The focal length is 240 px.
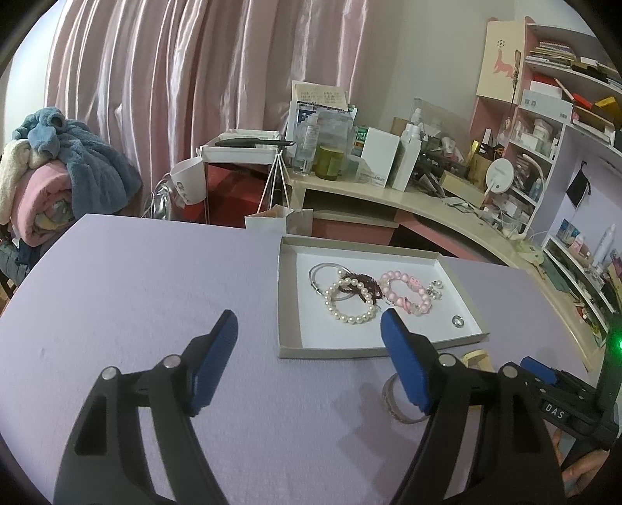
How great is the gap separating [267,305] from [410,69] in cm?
113.2

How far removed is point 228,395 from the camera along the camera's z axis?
0.600 ft

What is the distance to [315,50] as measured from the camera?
0.70 metres

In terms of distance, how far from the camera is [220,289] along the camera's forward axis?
0.28 meters

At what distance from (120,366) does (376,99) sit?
3.788ft

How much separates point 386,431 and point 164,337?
247 millimetres

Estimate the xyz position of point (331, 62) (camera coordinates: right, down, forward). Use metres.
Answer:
(0.086, -0.784, 0.745)

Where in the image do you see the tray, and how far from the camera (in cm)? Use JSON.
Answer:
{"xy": [331, 352], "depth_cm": 22.2}

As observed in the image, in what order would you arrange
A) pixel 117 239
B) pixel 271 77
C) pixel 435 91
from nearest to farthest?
pixel 117 239, pixel 271 77, pixel 435 91

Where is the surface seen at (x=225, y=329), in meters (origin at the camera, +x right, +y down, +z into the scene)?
(-0.037, 0.033, 0.096)

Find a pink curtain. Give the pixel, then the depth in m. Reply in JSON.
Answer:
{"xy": [194, 78], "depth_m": 0.650}

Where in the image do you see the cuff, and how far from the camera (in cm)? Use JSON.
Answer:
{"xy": [389, 398], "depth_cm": 19.9}

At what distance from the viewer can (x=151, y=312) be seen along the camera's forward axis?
232mm

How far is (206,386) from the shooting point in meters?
0.07

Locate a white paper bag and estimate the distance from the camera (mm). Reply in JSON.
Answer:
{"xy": [278, 222], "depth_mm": 613}

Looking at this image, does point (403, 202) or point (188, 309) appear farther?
point (403, 202)

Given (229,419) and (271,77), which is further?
(271,77)

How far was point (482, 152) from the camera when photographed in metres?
0.87

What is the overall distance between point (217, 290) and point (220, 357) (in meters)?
0.21

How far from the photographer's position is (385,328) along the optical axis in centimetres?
10.9

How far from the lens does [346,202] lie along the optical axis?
0.78m
